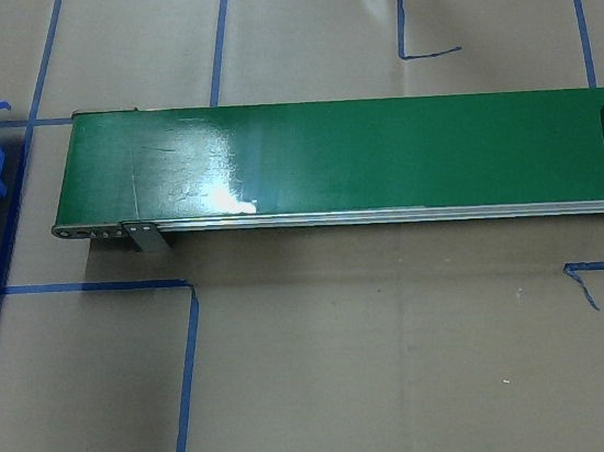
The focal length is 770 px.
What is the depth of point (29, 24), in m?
1.087
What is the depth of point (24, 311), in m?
0.894
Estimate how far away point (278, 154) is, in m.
0.880
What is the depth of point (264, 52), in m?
1.033
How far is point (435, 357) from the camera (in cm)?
83.9
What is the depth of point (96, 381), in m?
0.853
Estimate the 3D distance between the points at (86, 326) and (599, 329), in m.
0.579
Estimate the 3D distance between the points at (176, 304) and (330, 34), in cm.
42.7
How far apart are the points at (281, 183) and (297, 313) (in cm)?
14.8
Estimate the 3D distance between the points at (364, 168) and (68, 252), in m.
0.370
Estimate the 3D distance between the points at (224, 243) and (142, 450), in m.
0.255
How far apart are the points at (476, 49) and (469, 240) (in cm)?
28.4
